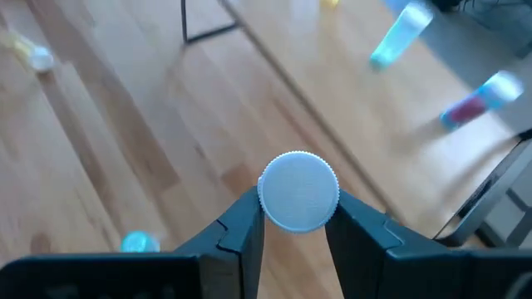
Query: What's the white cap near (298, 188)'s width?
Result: 1.0 inches
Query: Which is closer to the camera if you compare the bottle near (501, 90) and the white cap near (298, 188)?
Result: the white cap
